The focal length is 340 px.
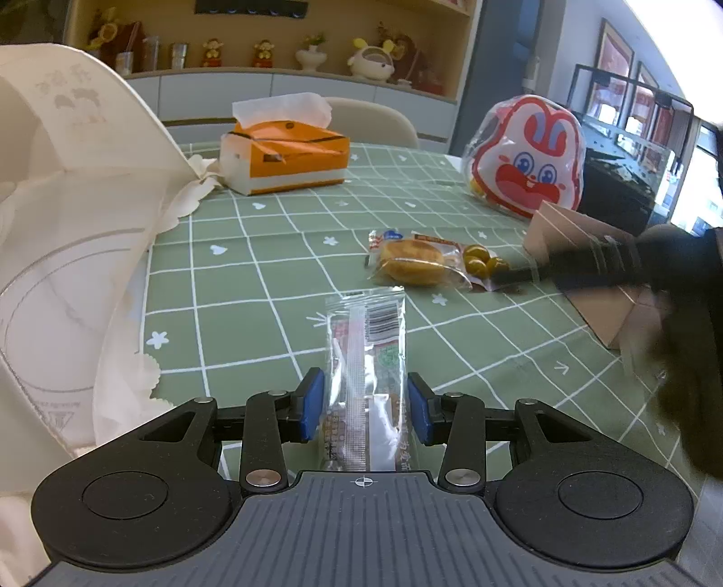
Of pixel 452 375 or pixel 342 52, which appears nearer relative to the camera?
pixel 452 375

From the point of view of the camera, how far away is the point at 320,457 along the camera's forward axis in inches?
4.98

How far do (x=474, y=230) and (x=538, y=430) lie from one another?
0.354 m

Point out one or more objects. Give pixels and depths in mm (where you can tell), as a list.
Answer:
- clear snack packet (365,357)
- orange tissue box (289,154): 368 mm
- wrapped bun (411,262): 258 mm
- green checked tablecloth (253,280): 232 mm

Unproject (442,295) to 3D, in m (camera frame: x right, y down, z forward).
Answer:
(0.064, -0.002, 0.263)

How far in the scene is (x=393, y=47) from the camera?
122.5 centimetres

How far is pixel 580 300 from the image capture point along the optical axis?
0.284 m

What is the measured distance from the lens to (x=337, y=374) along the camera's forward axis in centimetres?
13.9

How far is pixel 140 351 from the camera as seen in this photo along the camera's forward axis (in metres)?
0.154

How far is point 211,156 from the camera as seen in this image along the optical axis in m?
0.423

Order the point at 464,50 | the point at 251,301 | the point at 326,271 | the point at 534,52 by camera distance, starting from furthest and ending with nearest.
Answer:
the point at 534,52, the point at 464,50, the point at 326,271, the point at 251,301

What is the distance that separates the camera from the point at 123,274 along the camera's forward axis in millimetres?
204

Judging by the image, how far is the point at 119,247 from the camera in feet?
0.777

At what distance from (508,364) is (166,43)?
1551 mm

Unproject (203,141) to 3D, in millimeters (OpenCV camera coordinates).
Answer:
(-574, -570, 1036)

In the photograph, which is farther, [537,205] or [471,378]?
[537,205]

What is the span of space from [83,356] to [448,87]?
1652 mm

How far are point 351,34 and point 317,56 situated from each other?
0.677 feet
